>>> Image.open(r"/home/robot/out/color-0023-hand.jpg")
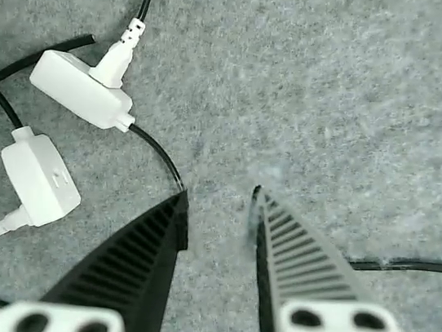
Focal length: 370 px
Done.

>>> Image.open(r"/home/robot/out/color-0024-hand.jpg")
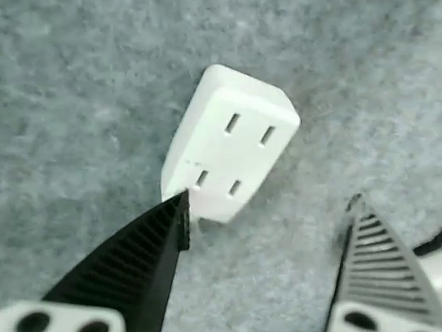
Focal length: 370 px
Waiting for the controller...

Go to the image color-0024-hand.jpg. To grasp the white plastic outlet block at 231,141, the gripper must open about 33 mm.
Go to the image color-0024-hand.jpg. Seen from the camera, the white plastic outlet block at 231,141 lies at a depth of 108 mm.
